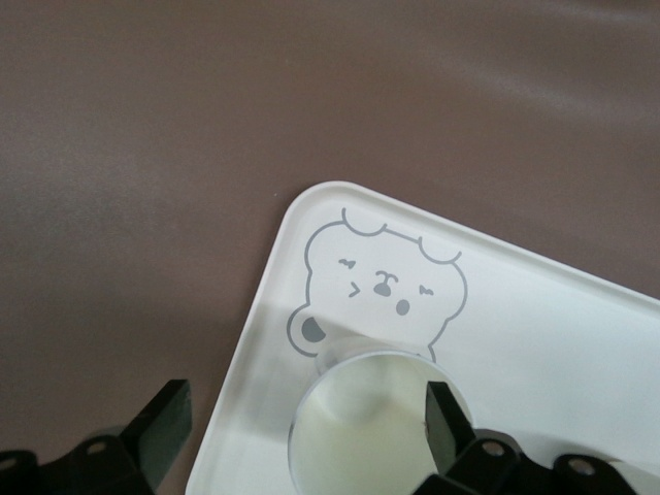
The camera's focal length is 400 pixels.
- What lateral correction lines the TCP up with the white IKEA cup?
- Right by 2.5 cm
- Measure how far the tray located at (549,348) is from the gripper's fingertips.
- 17.1 cm
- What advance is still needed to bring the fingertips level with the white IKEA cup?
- 6.8 cm
